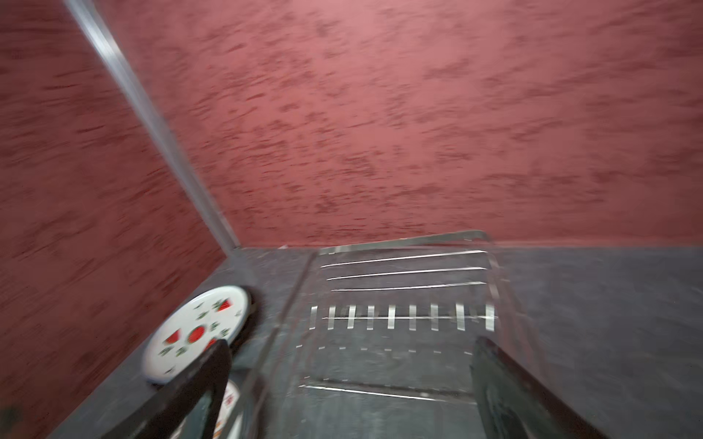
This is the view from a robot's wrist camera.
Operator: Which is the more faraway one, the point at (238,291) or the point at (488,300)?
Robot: the point at (238,291)
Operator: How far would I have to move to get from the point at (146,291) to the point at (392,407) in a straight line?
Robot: 68.4 cm
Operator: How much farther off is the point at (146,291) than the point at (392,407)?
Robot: 33.3 cm
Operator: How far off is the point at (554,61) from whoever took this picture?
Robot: 34.2 cm
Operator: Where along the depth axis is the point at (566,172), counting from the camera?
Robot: 40.6 cm
